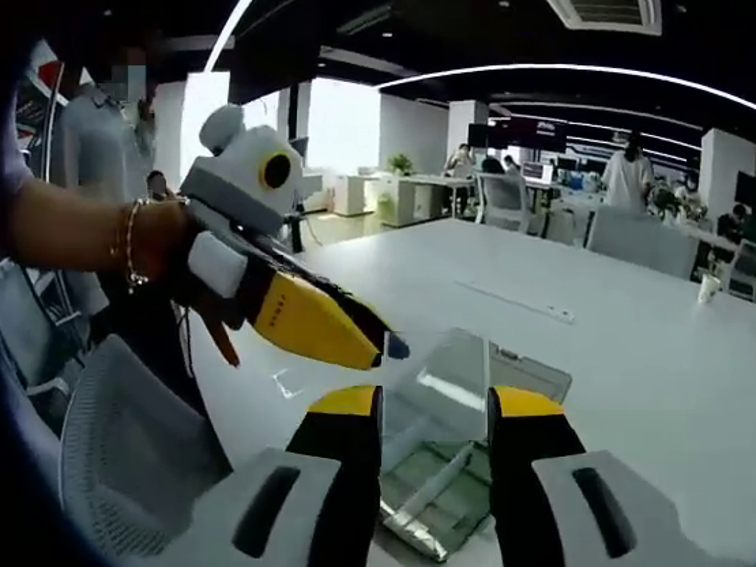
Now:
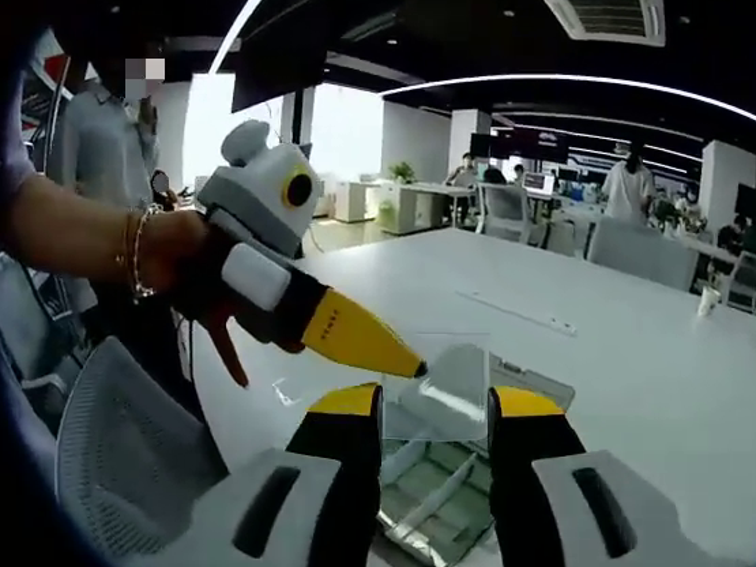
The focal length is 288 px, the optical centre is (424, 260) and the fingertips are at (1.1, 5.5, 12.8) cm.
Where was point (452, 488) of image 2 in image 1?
[451, 476]
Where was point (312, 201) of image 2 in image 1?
[292, 183]
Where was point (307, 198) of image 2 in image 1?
[285, 179]
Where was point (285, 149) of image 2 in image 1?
[264, 131]
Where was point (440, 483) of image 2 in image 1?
[438, 470]
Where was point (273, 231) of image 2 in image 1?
[252, 214]
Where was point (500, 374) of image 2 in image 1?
[497, 361]
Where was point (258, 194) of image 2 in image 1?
[235, 179]
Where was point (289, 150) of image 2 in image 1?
[268, 133]
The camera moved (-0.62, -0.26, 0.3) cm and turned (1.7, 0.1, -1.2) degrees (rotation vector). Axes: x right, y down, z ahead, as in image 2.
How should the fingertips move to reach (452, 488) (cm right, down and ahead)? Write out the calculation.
Match in image 1: (451, 476)
Lens distortion: too large to triangulate
Estimated depth: about 20.0 cm
Right of the camera: about 2.5 cm
Down from the camera: about 20.9 cm
Offset = (right, down, depth) - fingertips = (2.5, 20.9, 20.0) - (1.1, 5.5, 12.8) = (1.4, 15.4, 7.2) cm
Is that point where the fingertips would close? no
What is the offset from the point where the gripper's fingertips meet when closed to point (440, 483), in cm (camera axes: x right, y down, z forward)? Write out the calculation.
Match in image 1: (438, 470)
Lens distortion: too large to triangulate
Estimated depth: about 22.1 cm
Right of the camera: about 1.5 cm
Down from the camera: about 22.1 cm
Offset = (right, down, depth) - fingertips = (1.5, 22.1, 22.1) - (1.1, 5.5, 12.8) = (0.4, 16.6, 9.3) cm
Is that point where the fingertips would close? no
